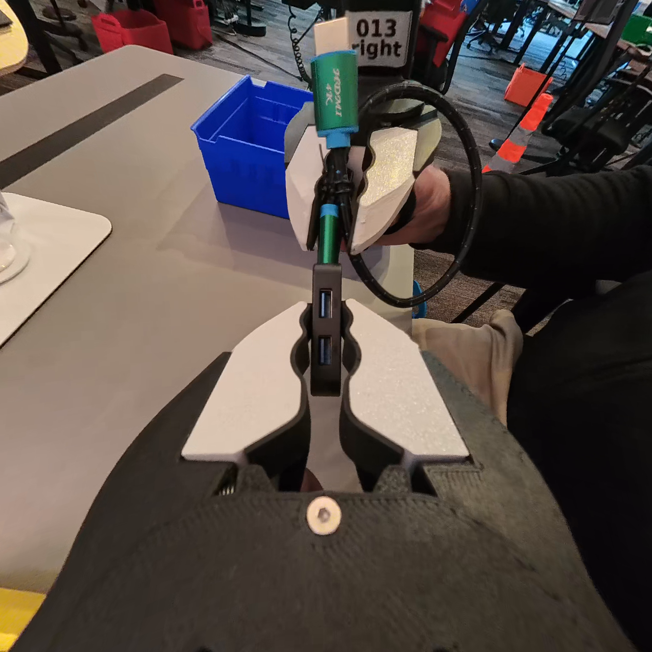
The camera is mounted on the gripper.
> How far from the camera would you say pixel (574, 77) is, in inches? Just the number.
114.6
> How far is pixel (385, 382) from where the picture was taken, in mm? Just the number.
82
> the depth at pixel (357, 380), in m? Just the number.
0.082
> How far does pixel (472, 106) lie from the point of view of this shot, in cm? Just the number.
307.8
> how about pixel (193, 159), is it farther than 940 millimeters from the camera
nope
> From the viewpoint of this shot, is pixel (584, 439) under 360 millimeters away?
yep
